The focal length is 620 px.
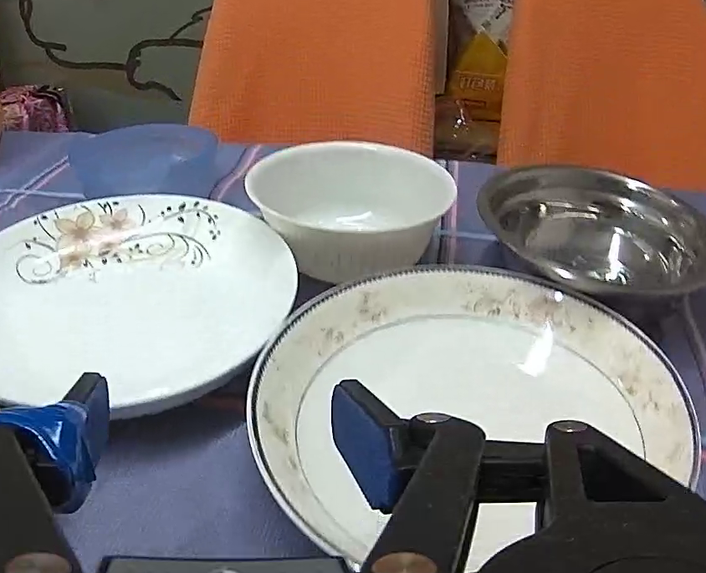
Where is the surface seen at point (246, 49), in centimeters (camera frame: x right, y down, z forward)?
(-15.1, -35.2, 87.2)

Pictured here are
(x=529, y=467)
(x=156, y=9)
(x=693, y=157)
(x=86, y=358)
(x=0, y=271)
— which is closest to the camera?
(x=529, y=467)

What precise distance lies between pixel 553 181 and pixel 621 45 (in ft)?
1.927

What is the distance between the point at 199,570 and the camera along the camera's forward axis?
0.057m

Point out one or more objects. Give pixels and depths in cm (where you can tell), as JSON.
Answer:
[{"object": "blue bowl", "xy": [140, 156]}, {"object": "gold-rimmed plate", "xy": [480, 369], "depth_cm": 27.5}, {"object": "white bowl", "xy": [346, 210], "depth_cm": 38.9}, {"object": "steel bowl", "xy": [602, 226], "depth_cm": 35.8}, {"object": "white flowered plate", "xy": [111, 301], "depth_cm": 31.3}]

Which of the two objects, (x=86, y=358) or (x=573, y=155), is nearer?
(x=86, y=358)

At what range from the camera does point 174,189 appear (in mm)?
364

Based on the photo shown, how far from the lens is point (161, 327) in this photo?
0.298m

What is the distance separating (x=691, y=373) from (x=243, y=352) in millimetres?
220

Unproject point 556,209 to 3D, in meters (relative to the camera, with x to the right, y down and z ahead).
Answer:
(0.125, -0.044, 0.365)

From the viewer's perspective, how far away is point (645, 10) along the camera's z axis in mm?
792

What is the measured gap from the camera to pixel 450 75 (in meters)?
1.164

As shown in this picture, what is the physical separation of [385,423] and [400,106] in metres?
0.774

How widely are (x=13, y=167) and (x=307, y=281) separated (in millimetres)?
297

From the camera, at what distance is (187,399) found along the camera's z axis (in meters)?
0.232

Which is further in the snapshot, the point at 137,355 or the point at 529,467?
the point at 137,355

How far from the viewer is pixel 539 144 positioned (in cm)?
85.4

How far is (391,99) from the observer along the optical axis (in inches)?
32.81
